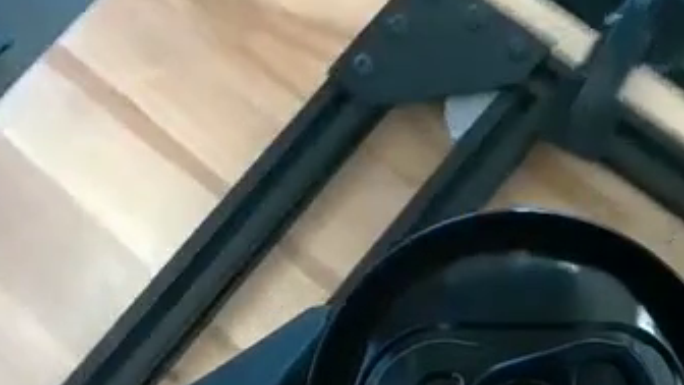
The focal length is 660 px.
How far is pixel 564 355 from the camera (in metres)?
0.080

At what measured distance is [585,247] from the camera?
86 millimetres

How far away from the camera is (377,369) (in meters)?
0.084

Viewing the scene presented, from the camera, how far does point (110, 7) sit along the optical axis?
310mm

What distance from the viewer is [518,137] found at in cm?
23.6

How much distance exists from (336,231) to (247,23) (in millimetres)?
101

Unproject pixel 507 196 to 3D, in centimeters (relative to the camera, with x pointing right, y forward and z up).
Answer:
(6.5, 25.1, -0.2)

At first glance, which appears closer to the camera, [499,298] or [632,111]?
[499,298]

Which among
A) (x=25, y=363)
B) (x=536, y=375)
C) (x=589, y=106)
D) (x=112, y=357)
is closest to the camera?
(x=536, y=375)

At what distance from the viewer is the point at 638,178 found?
0.750 ft

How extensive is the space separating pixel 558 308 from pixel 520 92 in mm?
168

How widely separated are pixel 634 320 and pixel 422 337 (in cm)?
2.8

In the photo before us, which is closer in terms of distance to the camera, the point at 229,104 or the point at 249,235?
the point at 249,235

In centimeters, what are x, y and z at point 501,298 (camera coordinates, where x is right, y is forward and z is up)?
(2.1, 8.5, -1.4)

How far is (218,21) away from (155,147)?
2.38 inches

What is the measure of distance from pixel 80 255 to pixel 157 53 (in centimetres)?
9.0

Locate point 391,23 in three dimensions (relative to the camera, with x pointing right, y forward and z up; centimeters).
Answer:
(2.0, 25.2, 6.4)

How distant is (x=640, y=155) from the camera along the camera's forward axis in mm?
224

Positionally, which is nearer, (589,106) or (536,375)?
(536,375)

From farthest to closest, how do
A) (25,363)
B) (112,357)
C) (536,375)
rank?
(25,363)
(112,357)
(536,375)

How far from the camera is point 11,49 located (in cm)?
143.8

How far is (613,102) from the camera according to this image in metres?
0.224
